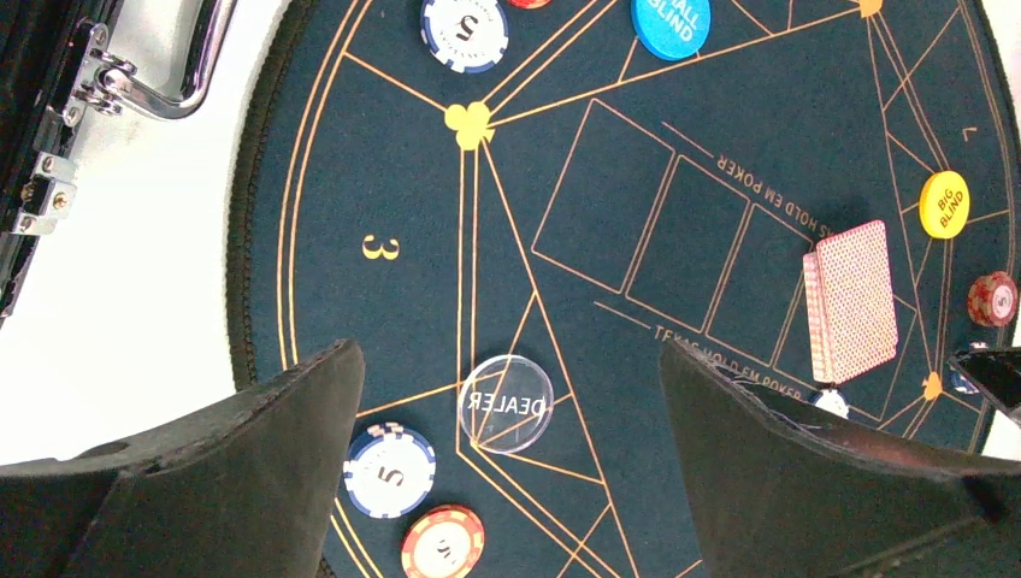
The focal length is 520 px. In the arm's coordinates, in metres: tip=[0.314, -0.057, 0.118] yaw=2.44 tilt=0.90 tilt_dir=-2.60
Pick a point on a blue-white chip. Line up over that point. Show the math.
Blue-white chip: pixel (466, 35)
Going straight down, the gripper lands at: (425, 317)
Error right in the picture: about 0.017 m
Error up in the picture: about 0.130 m
Picture right, in the arm's axes = (cos(yaw), sin(yaw)) = (cos(2.44), sin(2.44)) = (-0.764, 0.645)
Picture up, in the arm's axes = (-sin(yaw), cos(yaw)) = (-0.645, -0.764)
Move = error right * picture right + error up * picture up = 0.017 * (-0.764, 0.645) + 0.130 * (-0.645, -0.764) = (-0.097, -0.088) m
Goal = tip + move = (0.314, -0.057) + (-0.097, -0.088) = (0.217, -0.145) m
Length of the move = sqrt((-0.097)^2 + (-0.088)^2) = 0.131 m
Lined up already (within 0.02 m)? 0.131 >= 0.02, so no
